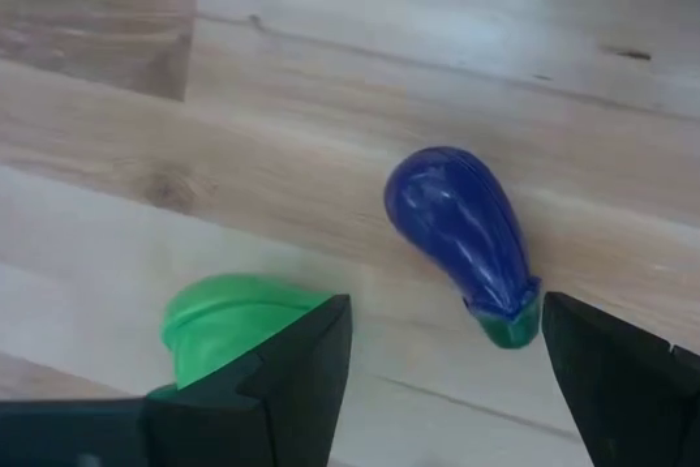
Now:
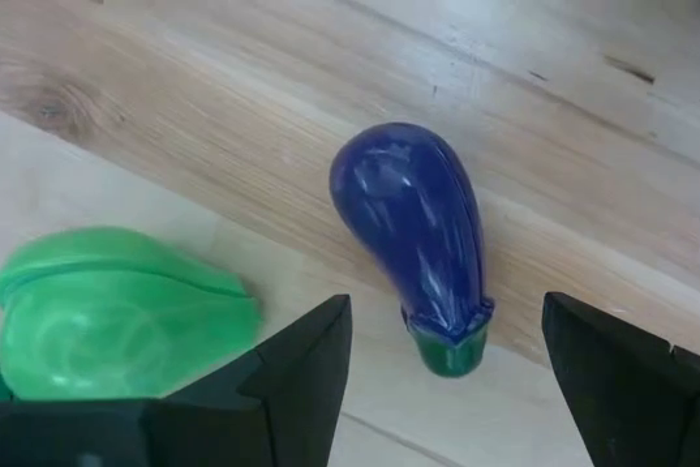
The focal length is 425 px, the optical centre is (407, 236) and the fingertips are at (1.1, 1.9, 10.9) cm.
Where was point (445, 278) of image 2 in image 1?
[492, 267]
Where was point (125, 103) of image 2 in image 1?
[213, 174]
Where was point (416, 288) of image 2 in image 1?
[471, 279]
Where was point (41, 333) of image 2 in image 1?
[199, 362]
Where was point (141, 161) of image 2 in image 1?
[234, 216]
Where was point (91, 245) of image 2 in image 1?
[215, 291]
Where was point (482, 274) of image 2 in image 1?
[525, 258]
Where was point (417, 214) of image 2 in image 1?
[459, 219]
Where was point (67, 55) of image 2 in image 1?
[165, 146]
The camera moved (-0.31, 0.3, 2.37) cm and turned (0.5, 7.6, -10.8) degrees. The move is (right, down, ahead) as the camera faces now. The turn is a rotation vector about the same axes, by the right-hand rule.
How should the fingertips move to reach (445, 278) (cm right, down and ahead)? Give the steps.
In image 1: (492, 267)
Lens distortion: small
Without the rotation = (492, 267) rotated by (-0.5, -7.6, 10.8) degrees = (427, 280)
Shift in x = 427 - 445 = -18 px
Pixels from centre = 427 - 407 = 20 px
Depth = (focal length * move right - pixels from centre * move ahead) / shift = (425 * (-0.31) - 20 * 2.37) / (-18) = (-131.75 - 47.4) / (-18) = -179.15 / (-18) = 10.0 cm
Right of the camera = (x - centre x) * depth / focal length = (445 - 407) * 10.0 / 425 = 0.9 cm
Down from the camera = (y - centre y) * depth / focal length = (278 - 236) * 10.0 / 425 = 1.0 cm
Offset = (right, down, depth) - fingertips = (0.9, 1.0, 10.0) - (1.1, 1.9, 10.9) = (-0.2, -0.9, -0.9) cm
Between the fingers? maybe
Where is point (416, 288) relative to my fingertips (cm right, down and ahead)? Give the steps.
In image 1: (471, 279)
Lens distortion: small
Without the rotation = (471, 279) rotated by (-0.5, -7.6, 10.8) degrees = (405, 288)
Shift in x = 405 - 416 = -11 px
Pixels from centre = 405 - 407 = -2 px
Depth = (focal length * move right - pixels from centre * move ahead) / shift = (425 * (-0.31) - (-2) * 2.37) / (-11) = (-131.75 - (-4.74)) / (-11) = -127.01 / (-11) = 11.5 cm
Right of the camera = (x - centre x) * depth / focal length = (416 - 407) * 11.5 / 425 = 0.2 cm
Down from the camera = (y - centre y) * depth / focal length = (288 - 236) * 11.5 / 425 = 1.4 cm
Offset = (right, down, depth) - fingertips = (0.2, 1.4, 11.5) - (1.1, 1.9, 10.9) = (-0.9, -0.5, 0.6) cm
Between the fingers? maybe
